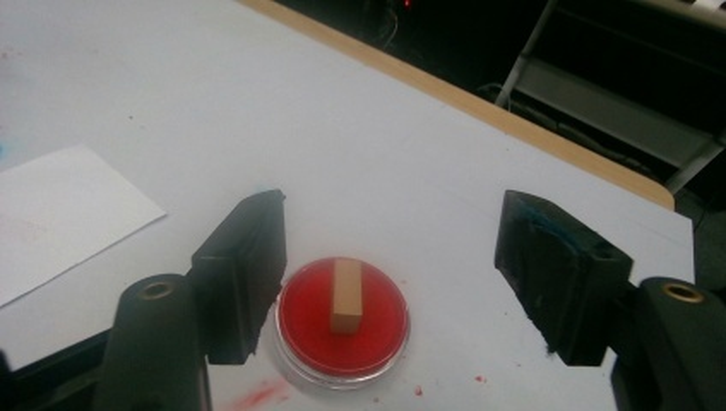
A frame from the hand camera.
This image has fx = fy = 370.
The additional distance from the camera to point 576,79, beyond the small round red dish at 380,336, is 122.8 centimetres.
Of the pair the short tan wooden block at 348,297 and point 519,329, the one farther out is point 519,329.
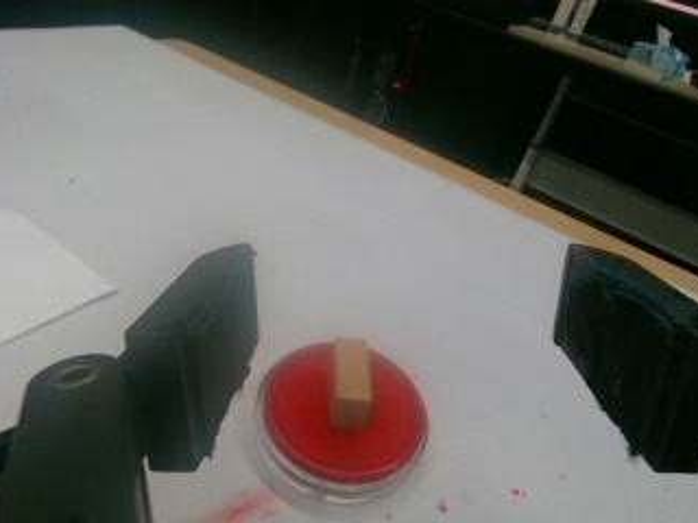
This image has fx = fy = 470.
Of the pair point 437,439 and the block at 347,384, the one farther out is point 437,439.
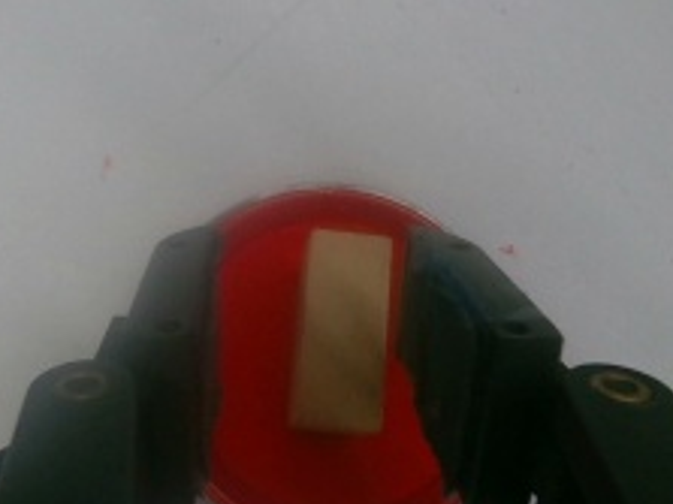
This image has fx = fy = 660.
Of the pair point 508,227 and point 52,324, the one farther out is point 508,227.
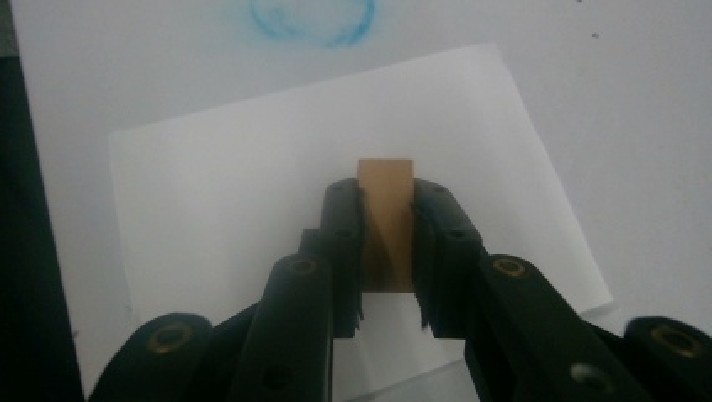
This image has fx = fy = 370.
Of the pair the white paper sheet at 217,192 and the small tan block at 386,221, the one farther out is the white paper sheet.
